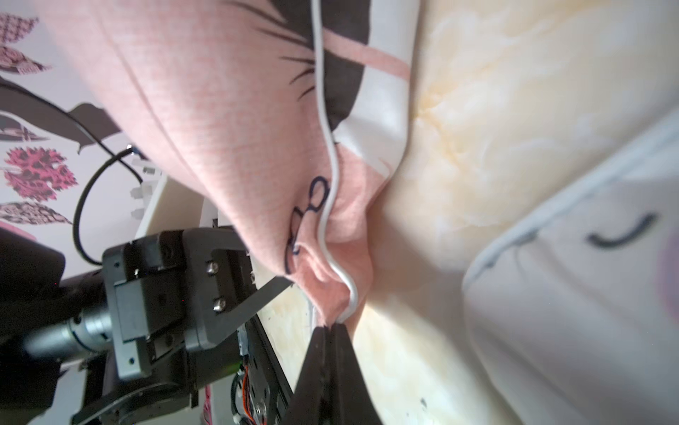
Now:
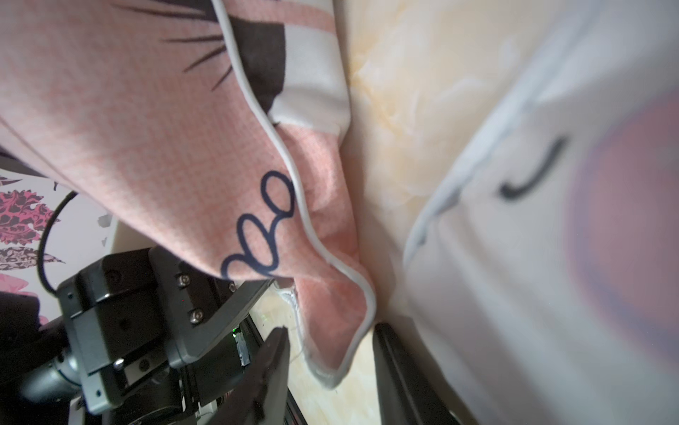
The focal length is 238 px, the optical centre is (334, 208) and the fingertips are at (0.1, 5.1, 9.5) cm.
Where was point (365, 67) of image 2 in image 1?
[439, 106]
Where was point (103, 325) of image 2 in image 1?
[146, 298]
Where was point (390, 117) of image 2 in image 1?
[458, 154]
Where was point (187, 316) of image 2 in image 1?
[212, 303]
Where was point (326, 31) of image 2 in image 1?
[399, 77]
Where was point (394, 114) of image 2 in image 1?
[462, 152]
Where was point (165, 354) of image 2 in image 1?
[183, 335]
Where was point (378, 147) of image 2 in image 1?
[441, 177]
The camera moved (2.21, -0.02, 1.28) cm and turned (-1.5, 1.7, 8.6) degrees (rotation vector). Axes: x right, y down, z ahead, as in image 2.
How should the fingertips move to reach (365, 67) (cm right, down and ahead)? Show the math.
Same point in image 1: (439, 106)
Lens distortion: small
With the camera's turn undone = (439, 106) rotated by (1.5, -1.7, -8.6) degrees = (415, 86)
Shift in x = 415 - 365 = 50 px
Pixels from centre = 415 - 334 = 81 px
Depth = (focal length × move right - pixels from centre × move ahead) / shift = (238 × 2.21 - 81 × 1.28) / 50 = (525.98 - 103.68) / 50 = 422.3 / 50 = 8.4 cm
Right of the camera ≈ 1.1 cm
Down from the camera ≈ -4.6 cm
From the fingertips = (right, down, depth) - fingertips = (1.1, -4.6, 8.4) - (0.1, 5.1, 9.5) = (1.0, -9.7, -1.1) cm
If I closed now, would that point be between the fingertips? no
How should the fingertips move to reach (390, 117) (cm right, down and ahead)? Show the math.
Same point in image 1: (458, 154)
Lens distortion: small
With the camera's turn undone = (458, 154) rotated by (1.5, -1.7, -8.6) degrees = (440, 131)
Shift in x = 440 - 390 = 50 px
Pixels from centre = 440 - 334 = 106 px
Depth = (focal length × move right - pixels from centre × move ahead) / shift = (238 × 2.21 - 106 × 1.28) / 50 = (525.98 - 135.68) / 50 = 390.3 / 50 = 7.8 cm
Right of the camera ≈ 1.9 cm
Down from the camera ≈ -2.8 cm
From the fingertips = (right, down, depth) - fingertips = (1.9, -2.8, 7.8) - (0.1, 5.1, 9.5) = (1.8, -7.9, -1.7) cm
If I closed now, would that point be between the fingertips? no
